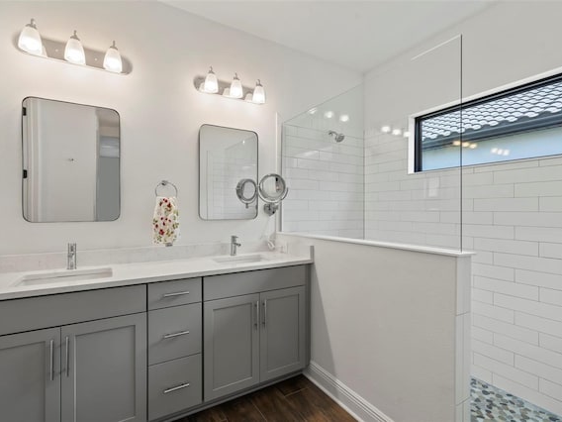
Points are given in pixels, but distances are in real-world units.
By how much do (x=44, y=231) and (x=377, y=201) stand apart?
7.29ft

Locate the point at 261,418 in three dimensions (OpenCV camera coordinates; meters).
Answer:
(-0.11, 1.20, 1.71)

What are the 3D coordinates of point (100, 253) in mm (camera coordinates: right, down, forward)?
(-1156, 270, 1906)

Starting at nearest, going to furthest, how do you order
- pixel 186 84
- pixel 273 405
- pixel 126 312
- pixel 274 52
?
1. pixel 126 312
2. pixel 273 405
3. pixel 186 84
4. pixel 274 52

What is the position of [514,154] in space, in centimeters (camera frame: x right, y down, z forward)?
(156, -38, 196)

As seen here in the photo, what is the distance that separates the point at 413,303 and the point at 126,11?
99.8 inches

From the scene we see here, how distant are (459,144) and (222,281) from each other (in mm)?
1561

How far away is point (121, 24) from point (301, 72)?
148 cm

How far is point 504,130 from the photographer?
2013mm

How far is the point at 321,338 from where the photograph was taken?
6.78 feet

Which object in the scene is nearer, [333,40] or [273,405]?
[273,405]

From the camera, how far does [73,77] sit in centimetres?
185

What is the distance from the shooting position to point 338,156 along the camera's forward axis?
256 cm

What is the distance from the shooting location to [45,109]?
1.77 meters

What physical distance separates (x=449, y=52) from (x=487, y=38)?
71cm

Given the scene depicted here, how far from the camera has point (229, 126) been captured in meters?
2.40

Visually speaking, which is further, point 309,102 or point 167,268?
point 309,102

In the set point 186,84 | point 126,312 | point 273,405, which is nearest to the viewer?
point 126,312

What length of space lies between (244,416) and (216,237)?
3.93 ft

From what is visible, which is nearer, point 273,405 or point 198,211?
point 273,405

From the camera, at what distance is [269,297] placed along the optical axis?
1973 mm

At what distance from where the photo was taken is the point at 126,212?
2.00 m

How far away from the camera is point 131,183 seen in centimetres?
202
